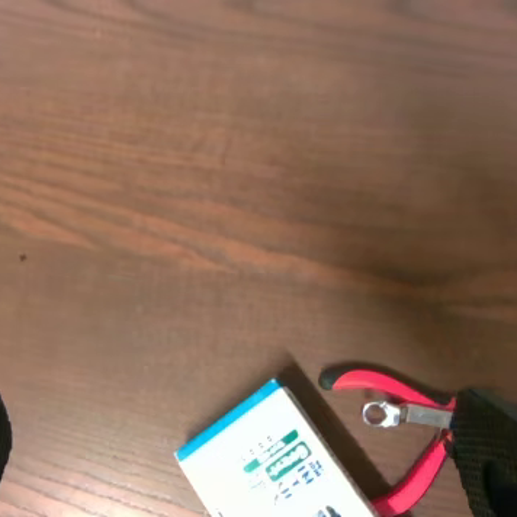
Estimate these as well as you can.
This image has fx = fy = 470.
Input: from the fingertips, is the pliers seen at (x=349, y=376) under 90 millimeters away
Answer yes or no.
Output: No
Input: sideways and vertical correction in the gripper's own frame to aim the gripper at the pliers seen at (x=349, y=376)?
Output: Right by 78 millimeters, then down by 119 millimeters
